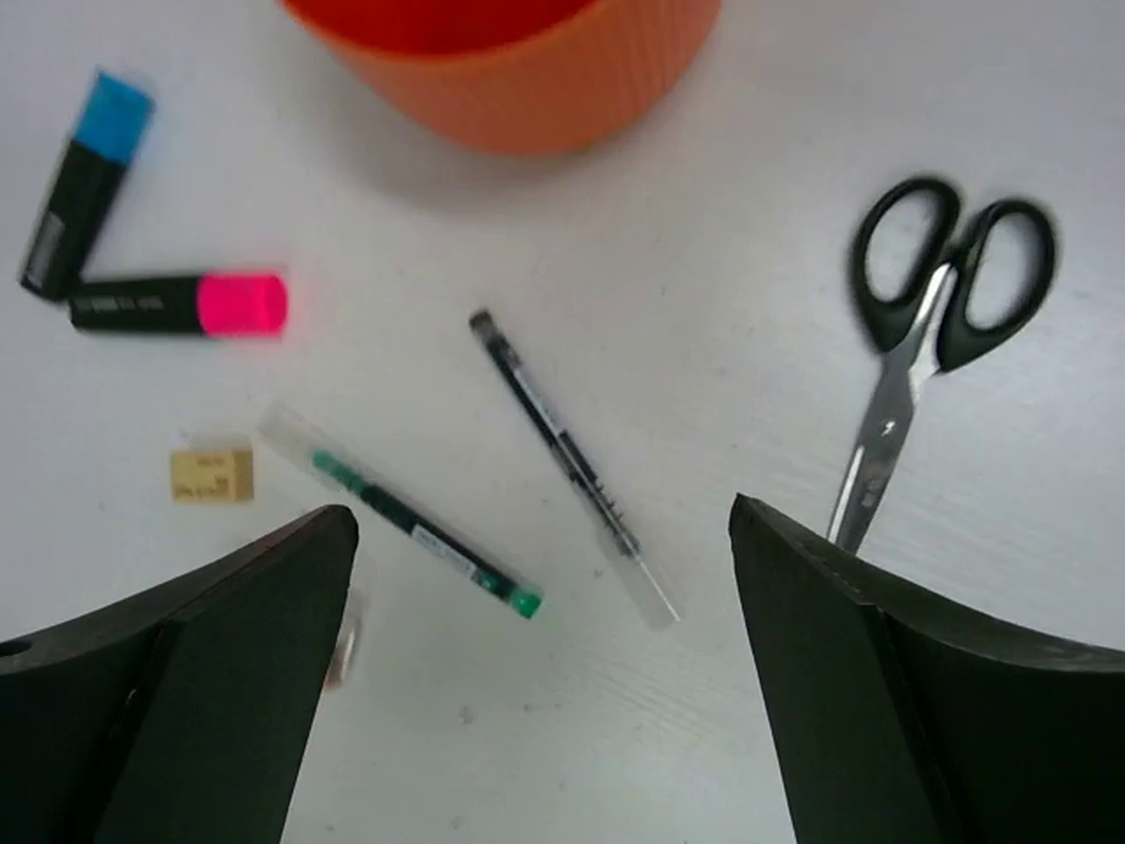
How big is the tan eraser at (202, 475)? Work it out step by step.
Physical size ≈ 3.5 cm
Edges: (171, 475), (252, 475)
Size in the image = 252 - 171 = 81 px
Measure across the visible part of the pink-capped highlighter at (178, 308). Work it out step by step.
Physical size ≈ 2.4 cm
Edges: (178, 276), (178, 333)
Size in the image = 333 - 276 = 57 px
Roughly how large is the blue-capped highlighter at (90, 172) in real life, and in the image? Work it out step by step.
Physical size ≈ 10.1 cm
Edges: (39, 294), (128, 85)
Size in the image = √((128 - 39)² + (294 - 85)²) = 227 px
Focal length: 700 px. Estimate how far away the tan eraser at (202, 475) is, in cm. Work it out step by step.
Depth = focal length × physical size / size in the image = 700 × 3.5 / 81 = 30.2 cm
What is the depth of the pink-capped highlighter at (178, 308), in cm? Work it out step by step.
Depth = focal length × physical size / size in the image = 700 × 2.4 / 57 = 29.5 cm
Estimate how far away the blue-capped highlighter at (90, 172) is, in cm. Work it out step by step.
Depth = focal length × physical size / size in the image = 700 × 10.1 / 227 = 31.1 cm
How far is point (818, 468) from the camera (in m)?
0.26
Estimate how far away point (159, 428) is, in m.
0.31
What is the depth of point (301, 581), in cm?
11.9
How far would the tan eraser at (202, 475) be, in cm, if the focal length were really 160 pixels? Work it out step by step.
Depth = focal length × physical size / size in the image = 160 × 3.5 / 81 = 6.9 cm
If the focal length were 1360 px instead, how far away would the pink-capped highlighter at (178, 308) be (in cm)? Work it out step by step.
Depth = focal length × physical size / size in the image = 1360 × 2.4 / 57 = 57.3 cm
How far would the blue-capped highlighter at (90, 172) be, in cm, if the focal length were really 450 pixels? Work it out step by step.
Depth = focal length × physical size / size in the image = 450 × 10.1 / 227 = 20.0 cm
